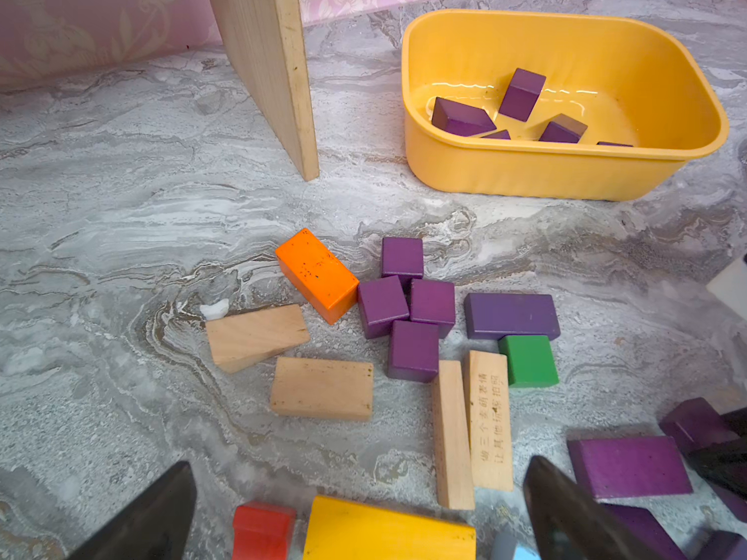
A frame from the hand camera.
the 3d offset from hand to the yellow bin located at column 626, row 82 in hand frame -> Right: 0.262 meters; up: 0.105 meters; forward: 0.317 meters
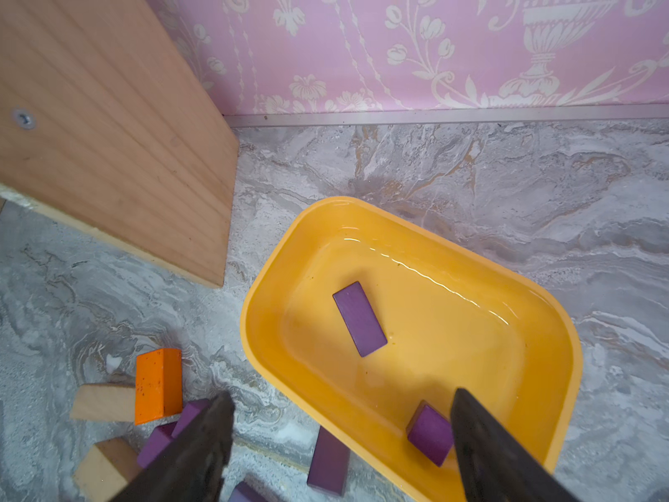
the 3d offset from hand to the purple brick located at column 166, row 429 in hand frame -> Left: 0.161 meters; down: 0.171 meters; forward: 0.099 meters
